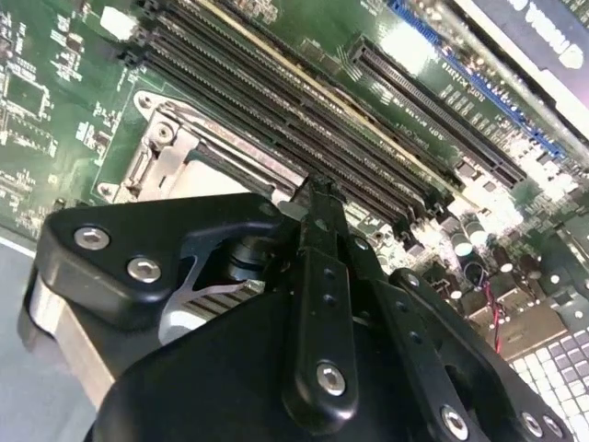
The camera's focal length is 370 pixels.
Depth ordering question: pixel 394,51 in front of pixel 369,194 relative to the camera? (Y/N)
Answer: Y
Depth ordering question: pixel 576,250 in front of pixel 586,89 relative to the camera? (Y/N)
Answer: N
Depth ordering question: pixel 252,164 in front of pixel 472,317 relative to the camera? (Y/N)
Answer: Y
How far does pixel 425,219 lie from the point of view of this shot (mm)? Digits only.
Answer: 164
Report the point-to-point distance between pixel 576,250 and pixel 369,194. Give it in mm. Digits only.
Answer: 96
